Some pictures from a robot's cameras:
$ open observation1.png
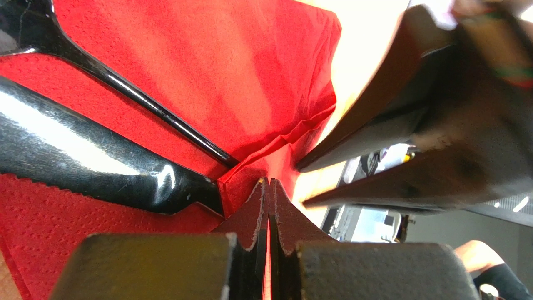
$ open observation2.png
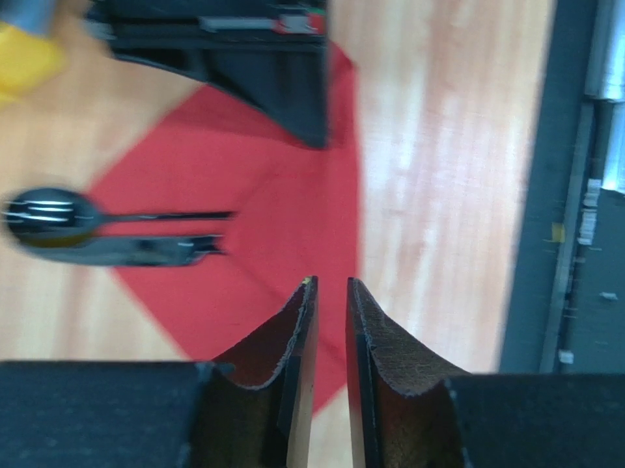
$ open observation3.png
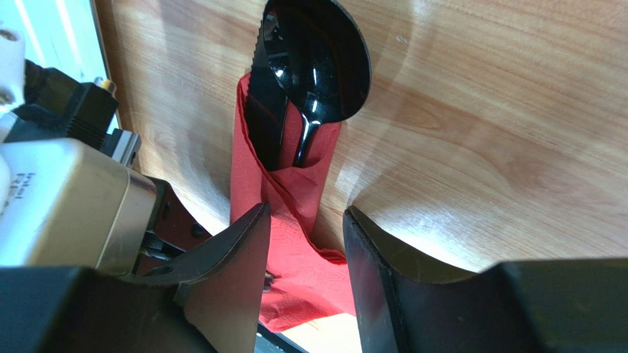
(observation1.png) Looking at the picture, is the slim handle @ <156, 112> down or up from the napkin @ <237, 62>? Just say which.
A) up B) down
B
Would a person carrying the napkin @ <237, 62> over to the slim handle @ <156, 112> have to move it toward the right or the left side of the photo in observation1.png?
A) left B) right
A
